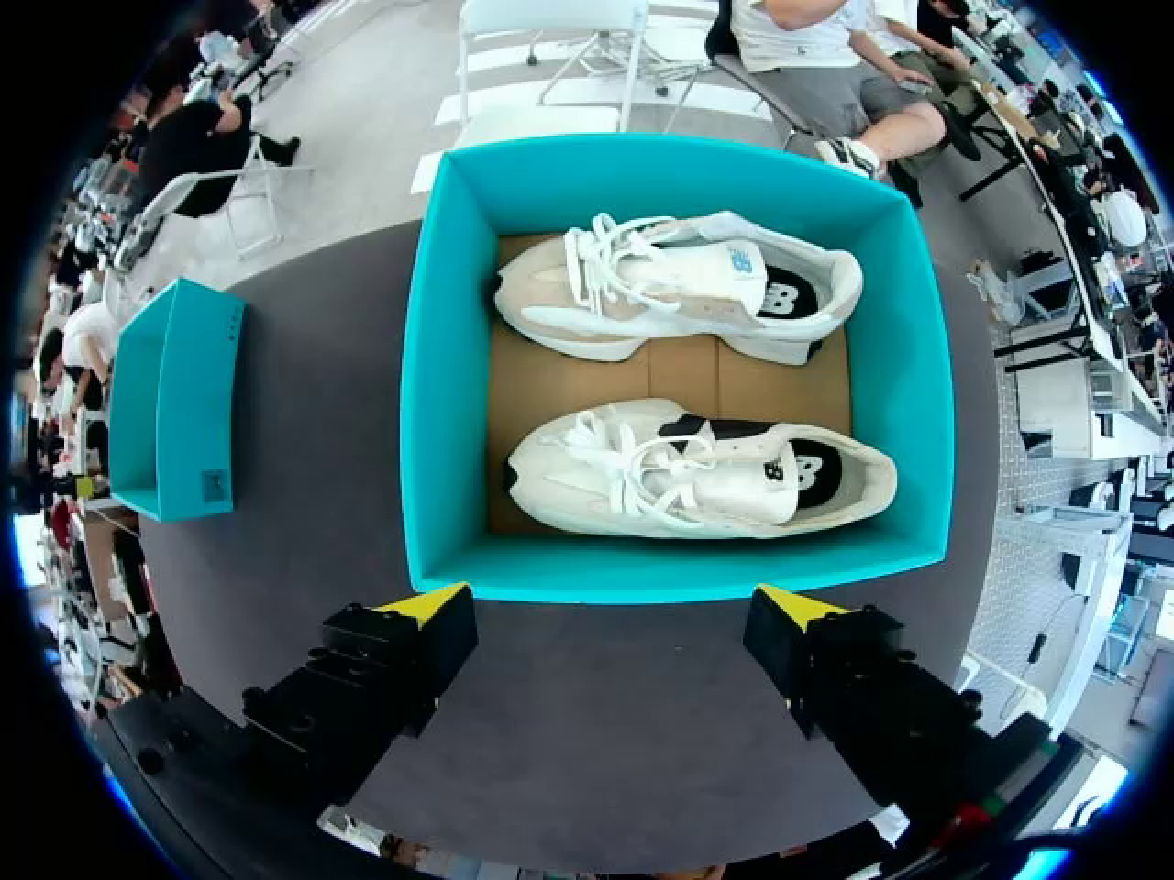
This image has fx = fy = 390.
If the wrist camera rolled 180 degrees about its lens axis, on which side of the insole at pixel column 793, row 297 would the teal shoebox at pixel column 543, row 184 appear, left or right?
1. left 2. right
2
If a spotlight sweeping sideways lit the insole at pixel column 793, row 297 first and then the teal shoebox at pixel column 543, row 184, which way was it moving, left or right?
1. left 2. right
1
